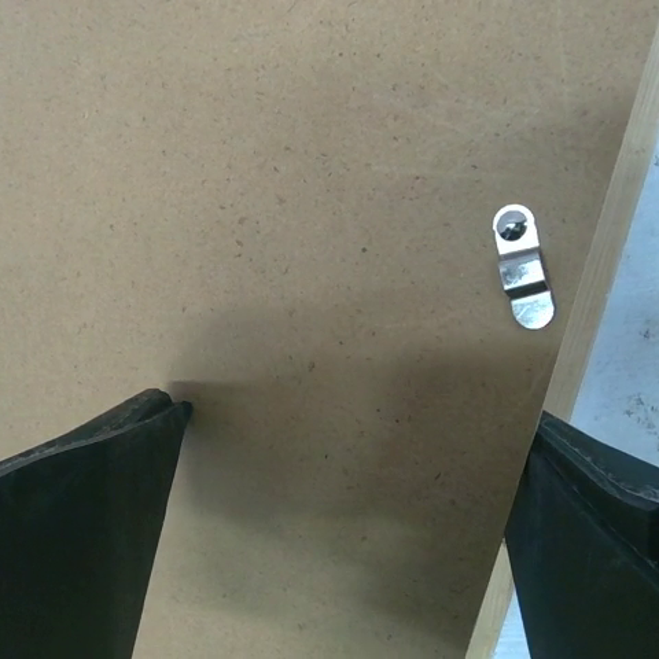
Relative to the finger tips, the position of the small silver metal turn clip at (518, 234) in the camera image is higher.
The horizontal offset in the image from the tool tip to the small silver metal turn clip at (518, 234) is 34mm to the right.
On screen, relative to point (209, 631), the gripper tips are higher.
